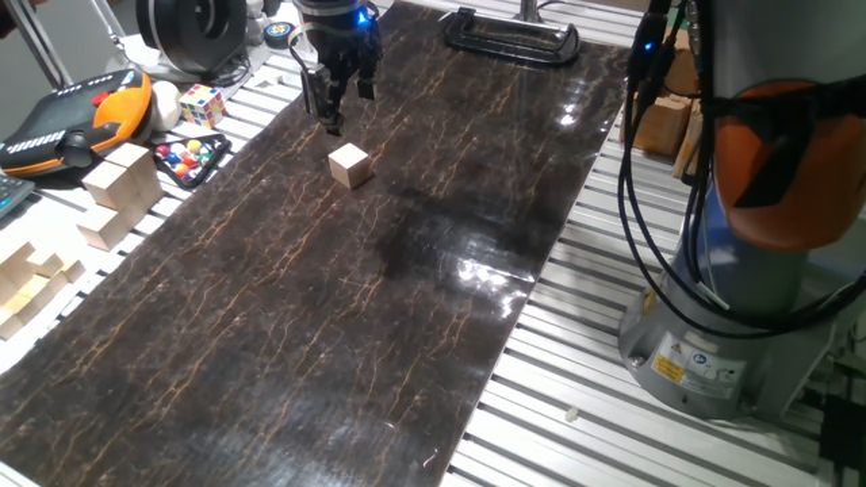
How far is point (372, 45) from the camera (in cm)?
81.5
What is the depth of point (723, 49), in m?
0.477
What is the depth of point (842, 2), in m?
0.422
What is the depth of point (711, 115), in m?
0.505
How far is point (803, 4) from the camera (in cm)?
42.8
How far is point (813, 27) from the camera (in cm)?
43.2
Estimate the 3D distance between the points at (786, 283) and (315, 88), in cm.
52.9
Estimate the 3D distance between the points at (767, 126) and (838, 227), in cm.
9.7
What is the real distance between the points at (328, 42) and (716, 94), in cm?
42.7
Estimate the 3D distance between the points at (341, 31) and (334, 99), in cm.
8.8
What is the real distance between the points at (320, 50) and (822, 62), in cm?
51.0
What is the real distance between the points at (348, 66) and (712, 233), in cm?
45.5
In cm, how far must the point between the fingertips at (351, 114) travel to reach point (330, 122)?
5.9
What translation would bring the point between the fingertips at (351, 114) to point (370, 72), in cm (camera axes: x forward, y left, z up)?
-0.5, -2.6, 5.5
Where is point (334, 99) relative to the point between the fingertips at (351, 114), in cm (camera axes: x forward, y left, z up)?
-7.0, 1.1, 0.4
